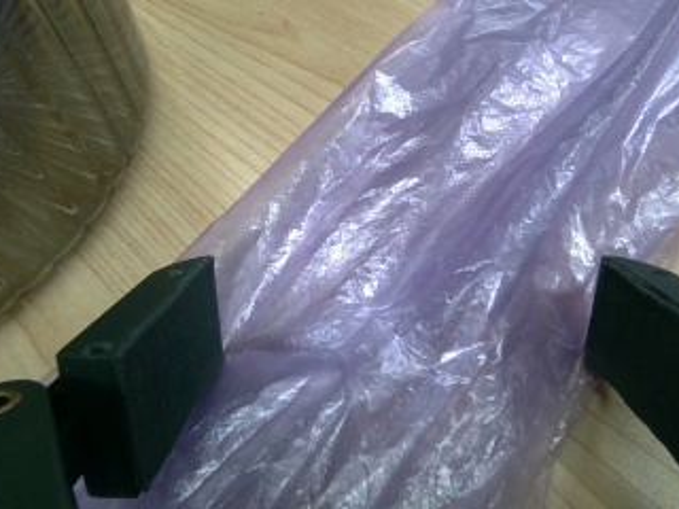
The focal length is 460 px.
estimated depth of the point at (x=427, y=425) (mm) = 93
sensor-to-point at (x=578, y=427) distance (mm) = 91
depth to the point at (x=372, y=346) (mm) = 102
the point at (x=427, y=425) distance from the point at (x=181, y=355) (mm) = 50
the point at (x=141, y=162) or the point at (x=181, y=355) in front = point at (x=181, y=355)
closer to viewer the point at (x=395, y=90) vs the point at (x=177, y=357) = point at (x=177, y=357)
